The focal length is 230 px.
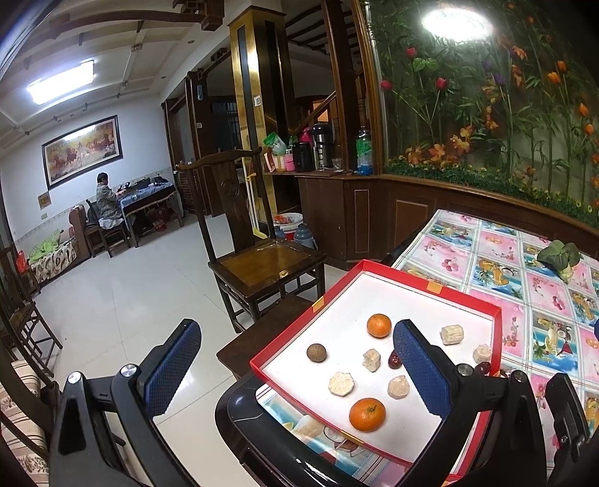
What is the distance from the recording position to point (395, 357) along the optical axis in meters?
0.222

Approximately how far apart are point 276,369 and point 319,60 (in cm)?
496.9

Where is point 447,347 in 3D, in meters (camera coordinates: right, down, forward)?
(0.193, 0.121, 0.233)

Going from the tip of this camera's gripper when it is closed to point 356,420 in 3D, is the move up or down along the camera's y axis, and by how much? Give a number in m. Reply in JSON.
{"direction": "down", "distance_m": 0.114}

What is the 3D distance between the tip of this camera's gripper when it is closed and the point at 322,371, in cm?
14.8

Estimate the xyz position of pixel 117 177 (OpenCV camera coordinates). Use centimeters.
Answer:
(-351.4, -149.5, 332.5)

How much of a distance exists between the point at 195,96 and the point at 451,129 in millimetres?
3430

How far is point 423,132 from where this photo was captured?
44.30 inches

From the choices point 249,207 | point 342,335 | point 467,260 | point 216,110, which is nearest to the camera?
point 342,335

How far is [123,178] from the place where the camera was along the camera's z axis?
3425 mm

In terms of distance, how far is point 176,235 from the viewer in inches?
119.77

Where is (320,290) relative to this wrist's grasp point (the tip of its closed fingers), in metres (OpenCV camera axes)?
(0.114, 0.143, 0.976)

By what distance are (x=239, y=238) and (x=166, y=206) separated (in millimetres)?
3177

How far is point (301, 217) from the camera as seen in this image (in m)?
1.972

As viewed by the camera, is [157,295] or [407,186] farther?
[157,295]

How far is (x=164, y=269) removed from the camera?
2.154m

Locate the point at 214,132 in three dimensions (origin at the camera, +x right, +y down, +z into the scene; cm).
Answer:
(-146.9, -215.4, 352.6)

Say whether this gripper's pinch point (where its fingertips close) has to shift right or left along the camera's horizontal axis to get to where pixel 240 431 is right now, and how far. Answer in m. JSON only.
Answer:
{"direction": "left", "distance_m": 0.059}

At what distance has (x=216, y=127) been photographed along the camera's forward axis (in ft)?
11.702

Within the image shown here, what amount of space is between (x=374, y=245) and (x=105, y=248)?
4.011m

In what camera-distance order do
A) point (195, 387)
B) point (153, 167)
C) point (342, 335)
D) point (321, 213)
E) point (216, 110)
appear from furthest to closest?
1. point (153, 167)
2. point (216, 110)
3. point (321, 213)
4. point (195, 387)
5. point (342, 335)

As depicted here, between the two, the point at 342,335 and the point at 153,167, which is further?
the point at 153,167

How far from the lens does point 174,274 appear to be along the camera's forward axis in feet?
6.709

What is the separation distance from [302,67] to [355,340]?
16.572 ft

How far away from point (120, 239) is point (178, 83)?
2808 mm

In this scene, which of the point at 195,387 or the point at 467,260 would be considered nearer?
the point at 467,260

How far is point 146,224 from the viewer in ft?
10.594
